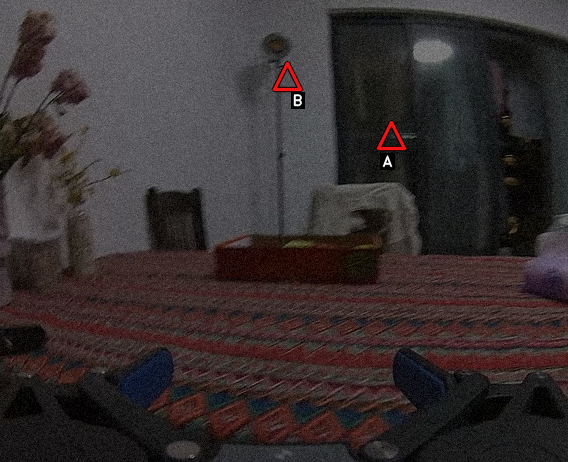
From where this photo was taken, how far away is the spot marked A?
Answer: The camera is 2.24 m from the spot marked A.
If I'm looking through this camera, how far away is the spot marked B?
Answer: Somewhere near 2.21 m.
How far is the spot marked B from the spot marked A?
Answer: Around 0.83 m.
